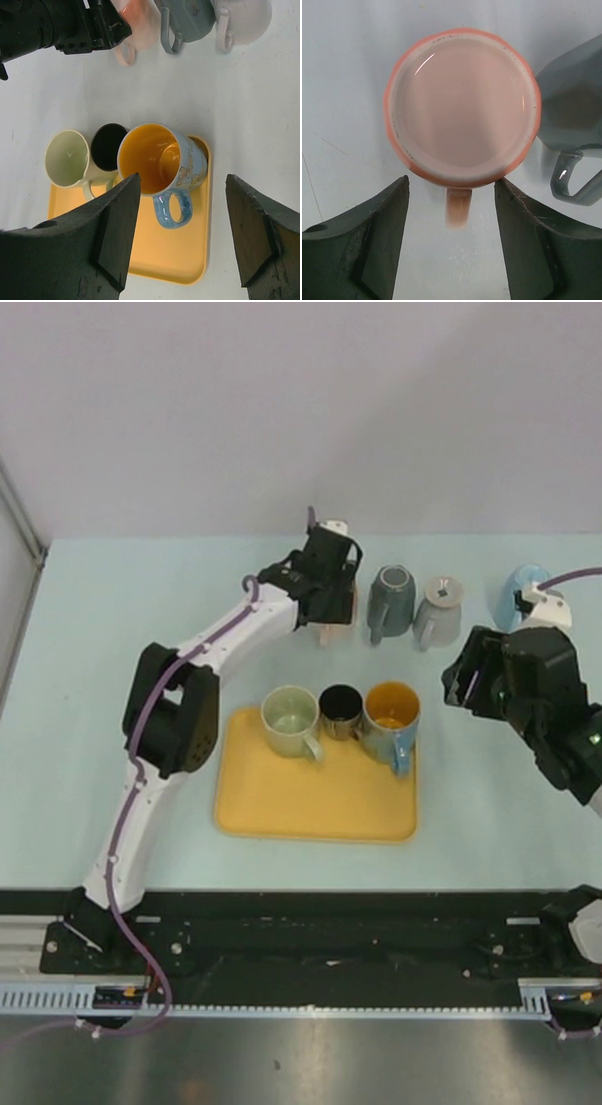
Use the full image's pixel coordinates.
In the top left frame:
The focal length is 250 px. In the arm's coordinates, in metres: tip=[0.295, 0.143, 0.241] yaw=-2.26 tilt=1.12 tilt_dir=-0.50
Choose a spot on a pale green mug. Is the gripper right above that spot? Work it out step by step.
Pale green mug: pixel (66, 159)
Going straight down, the gripper lands at: (241, 191)
Offset right in the image ≈ -0.268 m
Offset up in the image ≈ 0.055 m
Image right, in the arm's axes = (cos(yaw), sin(yaw)) = (cos(-2.26), sin(-2.26)) = (-0.636, -0.772)
Image up, in the arm's axes = (-sin(yaw), cos(yaw)) = (0.772, -0.636)
Move = offset right × image right + offset up × image up = -0.268 × (-0.636, -0.772) + 0.055 × (0.772, -0.636) = (0.213, 0.172) m
Goal = tip + move = (0.295, 0.143) + (0.213, 0.172) = (0.508, 0.315) m
Distance to move = √(0.213² + 0.172²) = 0.274 m
Lined up (within 0.02 m)? 0.274 ≥ 0.02, so no
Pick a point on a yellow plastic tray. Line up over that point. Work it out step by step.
Yellow plastic tray: pixel (188, 256)
Going straight down, the gripper lands at: (241, 191)
Offset right in the image ≈ -0.083 m
Offset up in the image ≈ -0.094 m
Image right, in the arm's axes = (cos(yaw), sin(yaw)) = (cos(-2.26), sin(-2.26)) = (-0.636, -0.772)
Image up, in the arm's axes = (-sin(yaw), cos(yaw)) = (0.772, -0.636)
Move = offset right × image right + offset up × image up = -0.083 × (-0.636, -0.772) + (-0.094) × (0.772, -0.636) = (-0.020, 0.124) m
Goal = tip + move = (0.295, 0.143) + (-0.020, 0.124) = (0.275, 0.267) m
Distance to move = √((-0.020)² + 0.124²) = 0.126 m
Lined up already (within 0.02 m)? 0.126 ≥ 0.02, so no
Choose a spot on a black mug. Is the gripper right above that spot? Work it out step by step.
Black mug: pixel (109, 147)
Going straight down, the gripper lands at: (241, 191)
Offset right in the image ≈ -0.178 m
Offset up in the image ≈ 0.066 m
Image right, in the arm's axes = (cos(yaw), sin(yaw)) = (cos(-2.26), sin(-2.26)) = (-0.636, -0.772)
Image up, in the arm's axes = (-sin(yaw), cos(yaw)) = (0.772, -0.636)
Move = offset right × image right + offset up × image up = -0.178 × (-0.636, -0.772) + 0.066 × (0.772, -0.636) = (0.164, 0.095) m
Goal = tip + move = (0.295, 0.143) + (0.164, 0.095) = (0.459, 0.238) m
Distance to move = √(0.164² + 0.095²) = 0.190 m
Lined up (within 0.02 m)? 0.190 ≥ 0.02, so no
